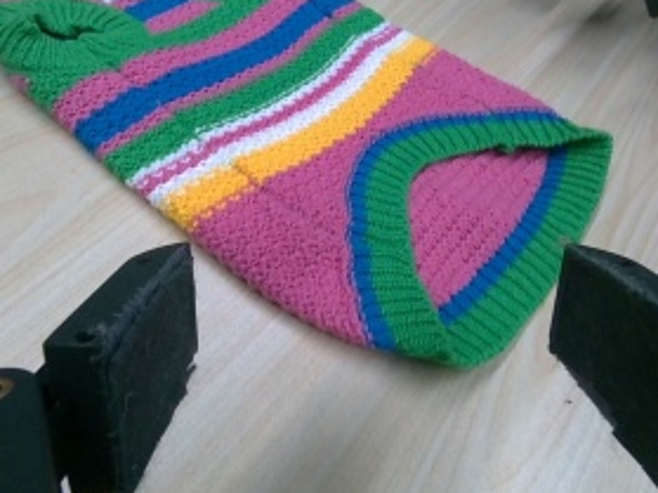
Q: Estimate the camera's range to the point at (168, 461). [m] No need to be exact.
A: 0.13
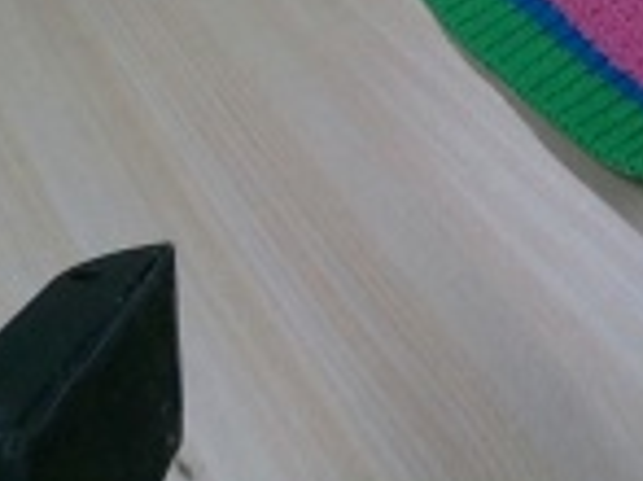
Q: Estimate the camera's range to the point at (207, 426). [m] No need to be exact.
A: 0.21
